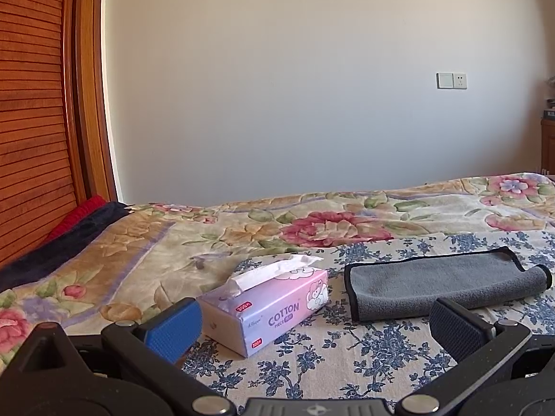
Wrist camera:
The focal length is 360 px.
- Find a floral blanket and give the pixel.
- [324, 222]
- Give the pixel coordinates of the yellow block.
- Not in frame
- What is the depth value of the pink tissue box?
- About 35.9cm
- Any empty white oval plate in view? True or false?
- False
